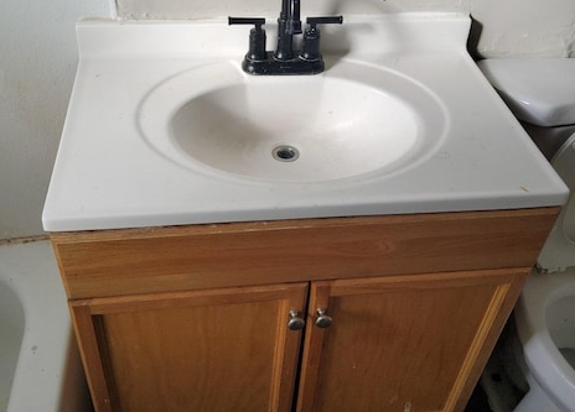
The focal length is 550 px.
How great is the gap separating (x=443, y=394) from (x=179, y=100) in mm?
783

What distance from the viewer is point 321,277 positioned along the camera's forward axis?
85 cm

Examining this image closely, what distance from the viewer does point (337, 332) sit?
3.15 feet

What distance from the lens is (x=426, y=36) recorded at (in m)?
1.05

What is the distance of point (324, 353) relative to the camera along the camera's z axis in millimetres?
991

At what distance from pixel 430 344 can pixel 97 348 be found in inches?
22.7

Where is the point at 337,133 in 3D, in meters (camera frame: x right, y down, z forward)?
(0.09, -0.13, 1.00)

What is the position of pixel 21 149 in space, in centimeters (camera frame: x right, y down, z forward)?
(-54, -12, 110)

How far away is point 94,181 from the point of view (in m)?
0.74

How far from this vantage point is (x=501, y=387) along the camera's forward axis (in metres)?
1.42

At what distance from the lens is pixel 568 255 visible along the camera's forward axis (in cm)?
119

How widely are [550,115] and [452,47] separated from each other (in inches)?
8.6

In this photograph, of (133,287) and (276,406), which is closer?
(133,287)

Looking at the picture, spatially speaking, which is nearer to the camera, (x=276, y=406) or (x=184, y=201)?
(x=184, y=201)

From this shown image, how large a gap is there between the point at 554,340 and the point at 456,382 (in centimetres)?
33

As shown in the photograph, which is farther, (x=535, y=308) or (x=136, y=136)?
(x=535, y=308)

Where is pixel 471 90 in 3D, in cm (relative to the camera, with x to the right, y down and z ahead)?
(32, -20, 98)

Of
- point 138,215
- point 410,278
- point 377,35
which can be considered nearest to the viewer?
point 138,215

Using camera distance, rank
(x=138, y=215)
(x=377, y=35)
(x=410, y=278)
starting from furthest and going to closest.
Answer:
(x=377, y=35) > (x=410, y=278) > (x=138, y=215)

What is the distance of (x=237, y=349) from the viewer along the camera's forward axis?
942 millimetres

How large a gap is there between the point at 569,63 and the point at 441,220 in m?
0.56

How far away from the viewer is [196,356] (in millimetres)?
935

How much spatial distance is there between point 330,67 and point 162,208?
468 millimetres
